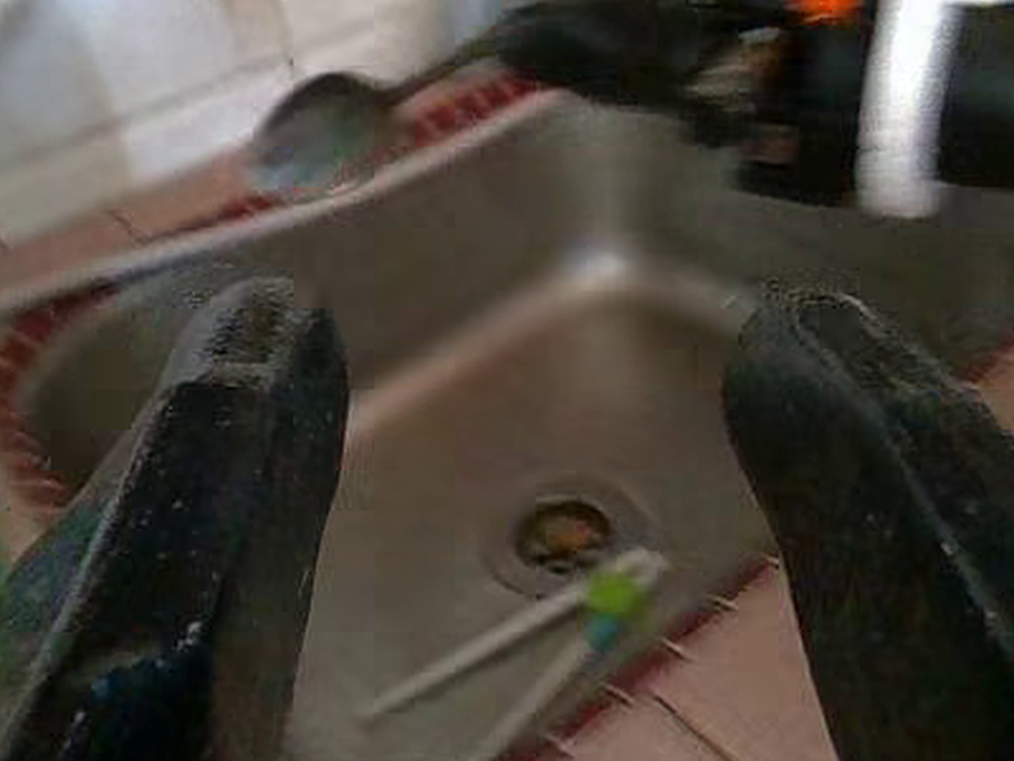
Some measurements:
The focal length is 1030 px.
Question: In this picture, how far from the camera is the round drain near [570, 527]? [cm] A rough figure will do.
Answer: Maybe 53 centimetres.

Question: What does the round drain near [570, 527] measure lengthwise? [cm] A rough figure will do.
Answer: It's 8 centimetres long.

